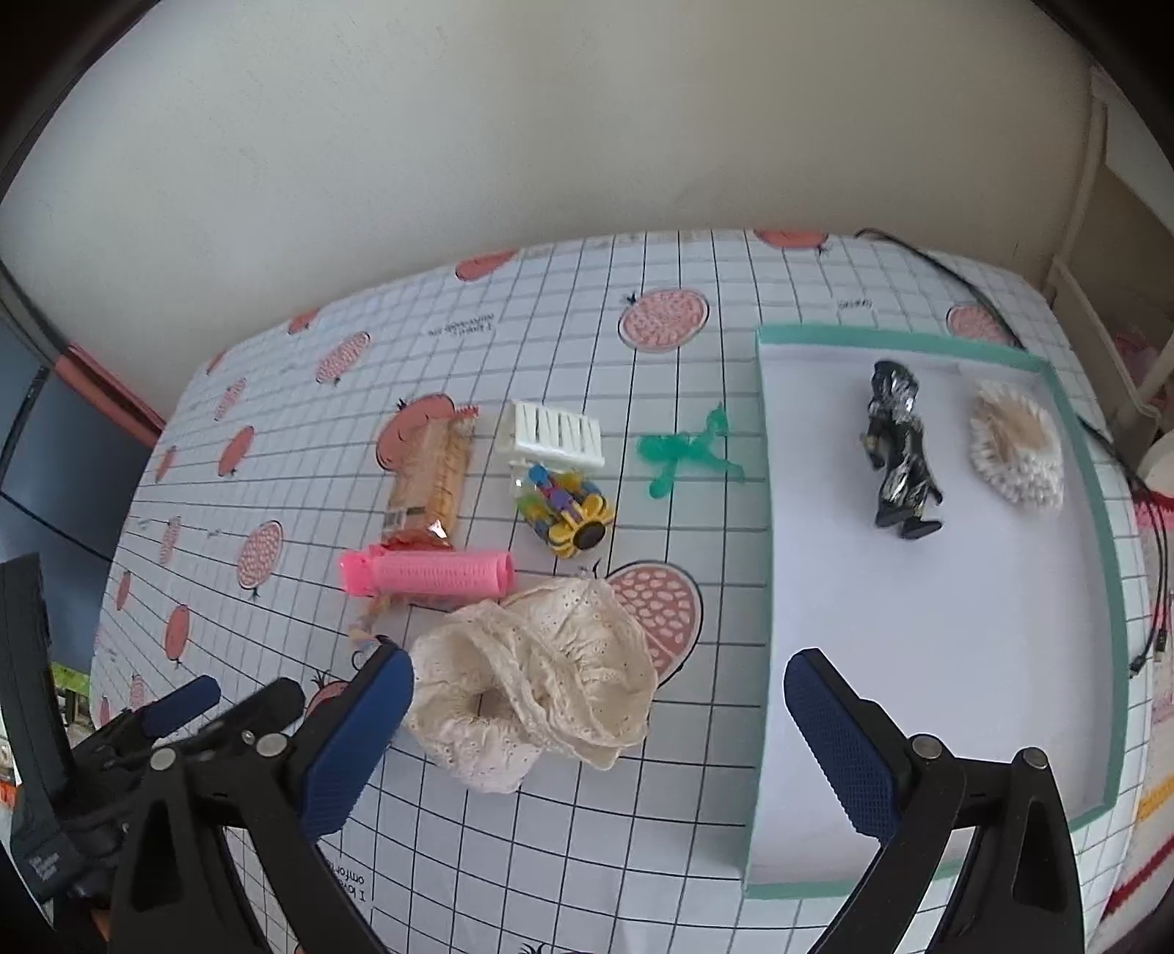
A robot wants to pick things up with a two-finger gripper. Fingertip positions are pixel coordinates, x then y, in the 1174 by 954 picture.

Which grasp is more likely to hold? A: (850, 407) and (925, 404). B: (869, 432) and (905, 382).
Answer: A

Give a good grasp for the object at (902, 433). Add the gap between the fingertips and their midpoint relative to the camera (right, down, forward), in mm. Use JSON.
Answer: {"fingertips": [[832, 455], [932, 446]], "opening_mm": 65, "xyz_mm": [155, -36, 204]}

